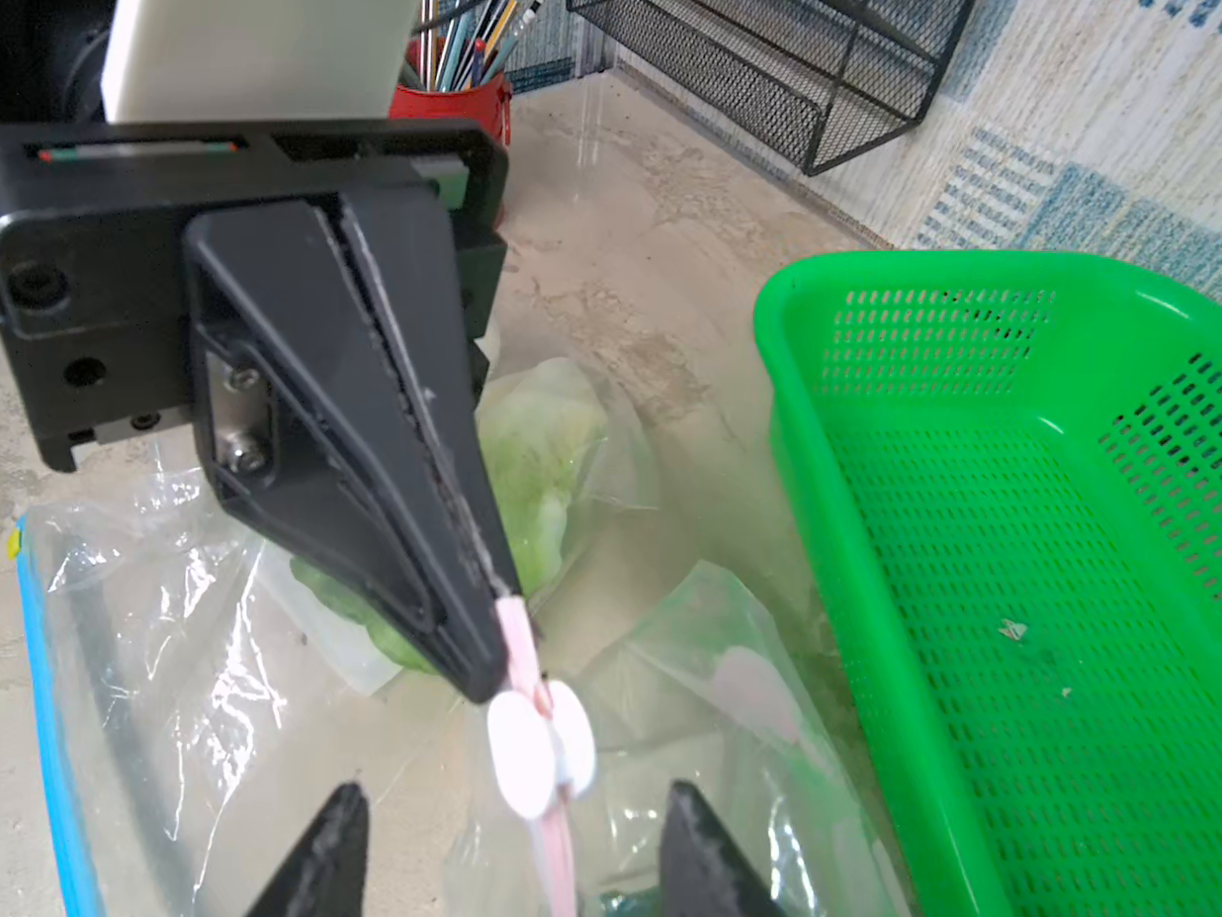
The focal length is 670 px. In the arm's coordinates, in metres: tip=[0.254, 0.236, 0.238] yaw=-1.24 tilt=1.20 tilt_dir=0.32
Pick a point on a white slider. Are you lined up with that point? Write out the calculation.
White slider: pixel (526, 763)
Spot straight below the gripper: (519, 835)
Error right in the image ≈ 0.000 m
Error up in the image ≈ 0.007 m
Image right, in the arm's axes = (cos(yaw), sin(yaw)) = (cos(-1.24), sin(-1.24)) = (0.325, -0.946)
Image up, in the arm's axes = (-sin(yaw), cos(yaw)) = (0.946, 0.325)
Move = error right × image right + error up × image up = 0.000 × (0.325, -0.946) + 0.007 × (0.946, 0.325) = (0.007, 0.002) m
Goal = tip + move = (0.254, 0.236) + (0.007, 0.002) = (0.261, 0.238) m
Length of the move = √(0.007² + 0.002²) = 0.007 m
Lined up (within 0.02 m)? 0.007 < 0.02, so yes
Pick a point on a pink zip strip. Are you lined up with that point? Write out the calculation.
Pink zip strip: pixel (518, 637)
Spot straight below the gripper: (519, 835)
Error right in the image ≈ 0.000 m
Error up in the image ≈ 0.023 m
Image right, in the arm's axes = (cos(yaw), sin(yaw)) = (cos(-1.24), sin(-1.24)) = (0.325, -0.946)
Image up, in the arm's axes = (-sin(yaw), cos(yaw)) = (0.946, 0.325)
Move = error right × image right + error up × image up = 0.000 × (0.325, -0.946) + 0.023 × (0.946, 0.325) = (0.022, 0.007) m
Goal = tip + move = (0.254, 0.236) + (0.022, 0.007) = (0.276, 0.243) m
Length of the move = √(0.022² + 0.007²) = 0.023 m
Lined up (within 0.02 m)? 0.023 ≥ 0.02, so no
